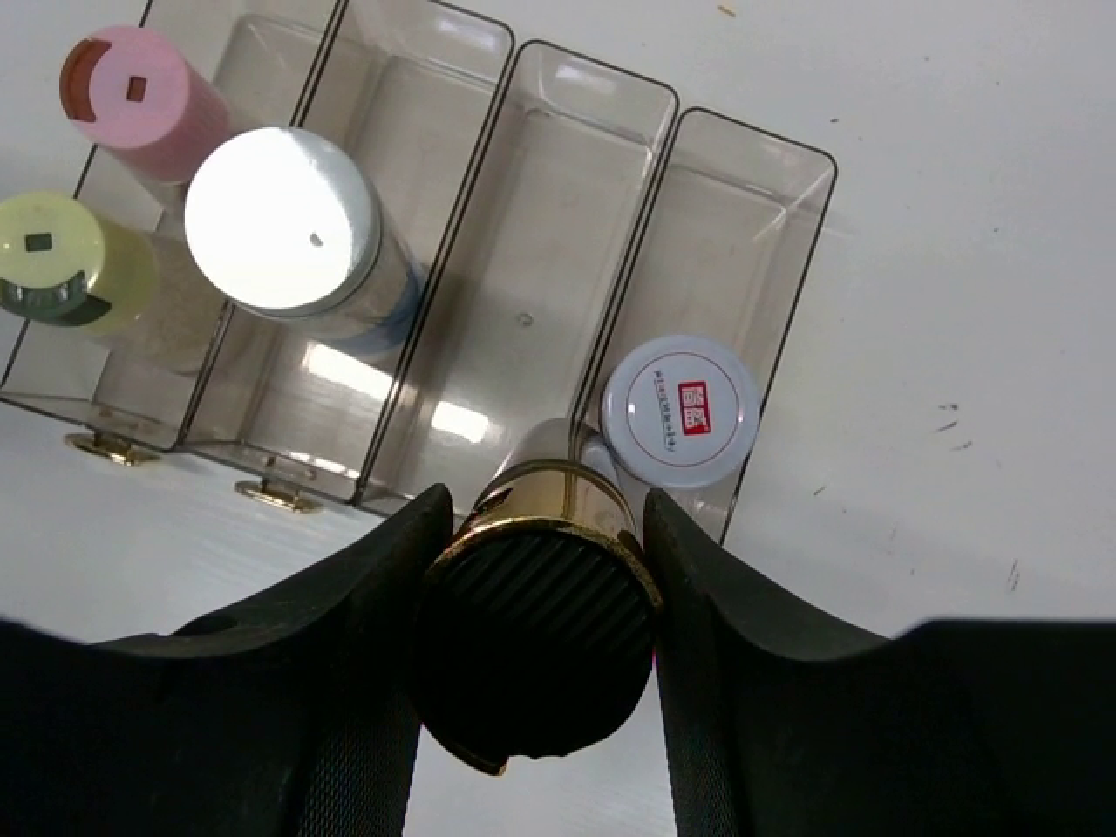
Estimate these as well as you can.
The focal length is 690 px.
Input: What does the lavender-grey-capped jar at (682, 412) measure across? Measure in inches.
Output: 2.4
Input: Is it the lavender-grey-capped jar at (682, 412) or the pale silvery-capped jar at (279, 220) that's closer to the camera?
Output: pale silvery-capped jar
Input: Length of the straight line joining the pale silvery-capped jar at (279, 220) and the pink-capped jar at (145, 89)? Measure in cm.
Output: 10.1
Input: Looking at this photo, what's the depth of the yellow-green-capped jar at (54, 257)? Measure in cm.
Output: 24.1
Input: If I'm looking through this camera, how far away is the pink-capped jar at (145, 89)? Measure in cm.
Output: 24.5
